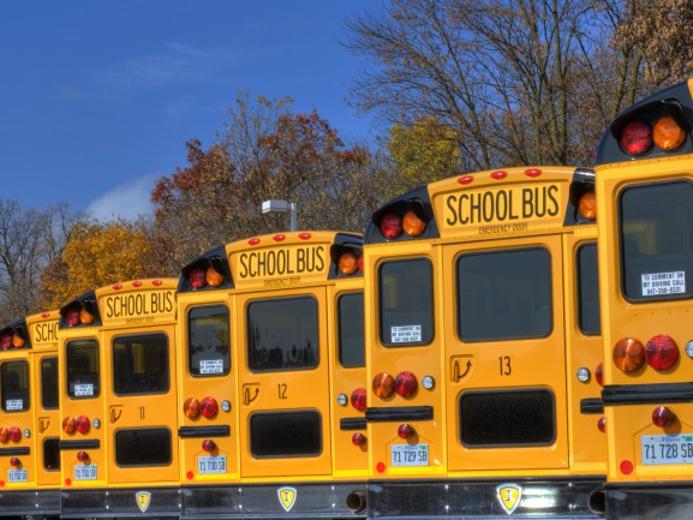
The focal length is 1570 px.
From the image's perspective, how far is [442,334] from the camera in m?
11.7

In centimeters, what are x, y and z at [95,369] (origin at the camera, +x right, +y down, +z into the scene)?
(-273, 119, 1719)

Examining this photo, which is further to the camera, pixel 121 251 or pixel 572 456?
pixel 121 251

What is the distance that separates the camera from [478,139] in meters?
28.6

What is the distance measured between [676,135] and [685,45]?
14.7 meters

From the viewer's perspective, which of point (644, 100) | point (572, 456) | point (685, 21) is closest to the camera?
point (644, 100)

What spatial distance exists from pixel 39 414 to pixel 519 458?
9253mm

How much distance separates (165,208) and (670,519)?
133 feet

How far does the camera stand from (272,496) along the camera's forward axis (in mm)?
14204

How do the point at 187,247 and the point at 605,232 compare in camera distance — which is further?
the point at 187,247

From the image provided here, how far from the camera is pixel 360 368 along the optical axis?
13.7 meters

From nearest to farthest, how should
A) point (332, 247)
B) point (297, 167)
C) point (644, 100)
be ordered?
point (644, 100) → point (332, 247) → point (297, 167)

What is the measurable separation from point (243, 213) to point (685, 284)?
1164 inches

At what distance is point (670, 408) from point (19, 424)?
13.0 metres

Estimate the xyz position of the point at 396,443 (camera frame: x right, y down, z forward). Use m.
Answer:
(0.38, 1.38, 11.81)

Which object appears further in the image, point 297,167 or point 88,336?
point 297,167

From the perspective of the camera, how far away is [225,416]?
1473 centimetres

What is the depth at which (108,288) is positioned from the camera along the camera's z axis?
16.8 meters

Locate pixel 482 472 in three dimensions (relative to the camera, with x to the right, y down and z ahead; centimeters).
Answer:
(99, 155, 1138)

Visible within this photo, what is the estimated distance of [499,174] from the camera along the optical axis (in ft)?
37.8

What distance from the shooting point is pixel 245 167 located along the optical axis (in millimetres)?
39066

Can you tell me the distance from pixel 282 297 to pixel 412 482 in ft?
10.5

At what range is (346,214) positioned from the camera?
36.1 m
